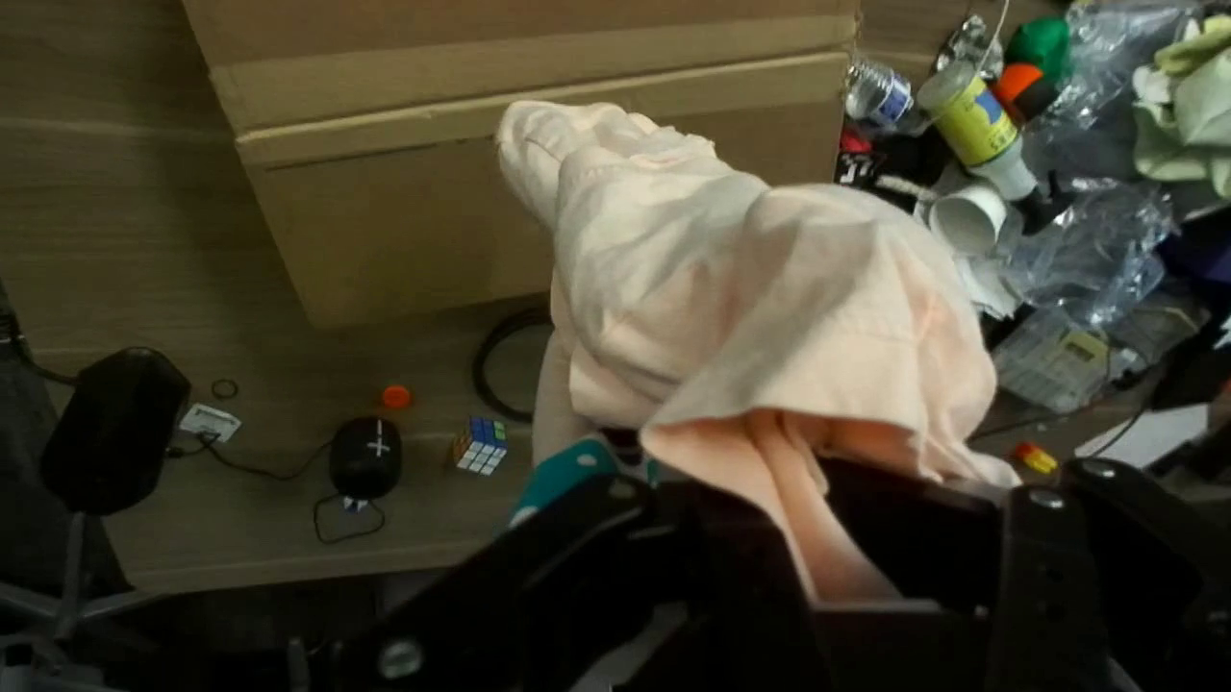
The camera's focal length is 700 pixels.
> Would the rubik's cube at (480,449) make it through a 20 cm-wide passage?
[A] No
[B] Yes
[B] Yes
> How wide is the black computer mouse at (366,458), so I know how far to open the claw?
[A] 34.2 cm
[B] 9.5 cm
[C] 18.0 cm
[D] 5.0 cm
[B] 9.5 cm
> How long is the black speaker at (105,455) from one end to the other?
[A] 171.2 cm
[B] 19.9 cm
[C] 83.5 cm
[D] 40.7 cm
[B] 19.9 cm
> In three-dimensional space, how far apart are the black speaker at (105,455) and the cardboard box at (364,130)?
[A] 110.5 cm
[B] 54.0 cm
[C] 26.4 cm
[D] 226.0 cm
[B] 54.0 cm
